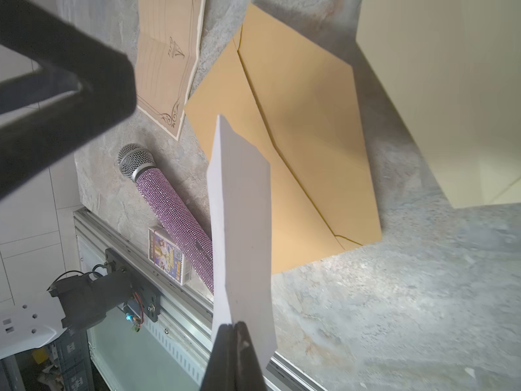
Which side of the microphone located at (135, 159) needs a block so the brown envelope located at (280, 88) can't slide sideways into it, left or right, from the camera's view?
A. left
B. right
B.
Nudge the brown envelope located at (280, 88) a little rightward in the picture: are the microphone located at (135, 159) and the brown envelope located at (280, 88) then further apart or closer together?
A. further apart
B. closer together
A.
